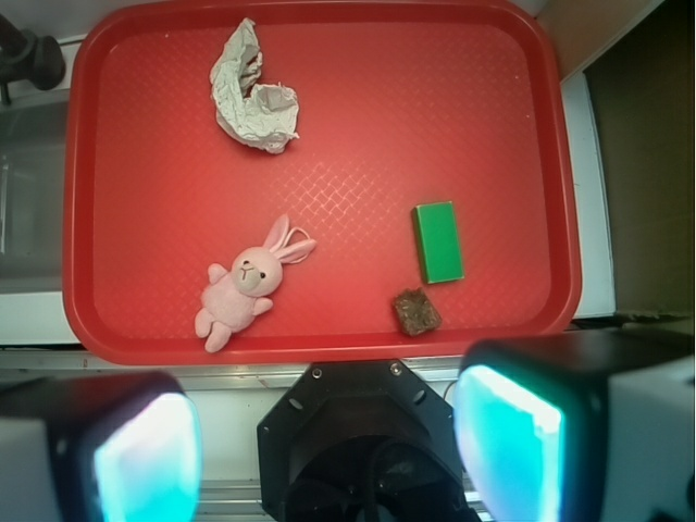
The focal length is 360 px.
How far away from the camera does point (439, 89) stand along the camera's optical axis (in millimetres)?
301

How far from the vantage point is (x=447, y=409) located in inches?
10.45

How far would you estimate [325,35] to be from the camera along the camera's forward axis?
0.30 m

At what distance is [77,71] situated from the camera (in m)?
0.28

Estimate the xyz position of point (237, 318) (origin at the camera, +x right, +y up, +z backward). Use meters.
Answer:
(-0.068, -0.038, -0.262)

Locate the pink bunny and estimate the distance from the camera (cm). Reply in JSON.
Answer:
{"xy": [248, 283], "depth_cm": 25.6}

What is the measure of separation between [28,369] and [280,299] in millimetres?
224

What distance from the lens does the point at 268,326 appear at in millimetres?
286

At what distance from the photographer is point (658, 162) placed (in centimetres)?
25.3

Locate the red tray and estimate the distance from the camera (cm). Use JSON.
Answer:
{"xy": [327, 346], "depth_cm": 27.4}

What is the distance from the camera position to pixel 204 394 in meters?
0.28

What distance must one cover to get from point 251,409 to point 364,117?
256 mm

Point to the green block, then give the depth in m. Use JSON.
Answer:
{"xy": [437, 243], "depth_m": 0.278}

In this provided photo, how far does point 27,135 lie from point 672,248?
54.0 cm

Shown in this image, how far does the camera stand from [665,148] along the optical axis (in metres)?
0.25

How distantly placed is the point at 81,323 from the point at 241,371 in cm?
13.0

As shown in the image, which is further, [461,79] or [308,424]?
[461,79]

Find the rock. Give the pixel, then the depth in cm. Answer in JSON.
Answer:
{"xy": [415, 311], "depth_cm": 26.5}

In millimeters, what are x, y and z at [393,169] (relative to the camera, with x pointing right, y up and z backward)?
(52, 80, -296)

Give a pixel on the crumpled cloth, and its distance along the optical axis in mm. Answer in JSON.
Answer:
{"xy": [252, 91], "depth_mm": 267}
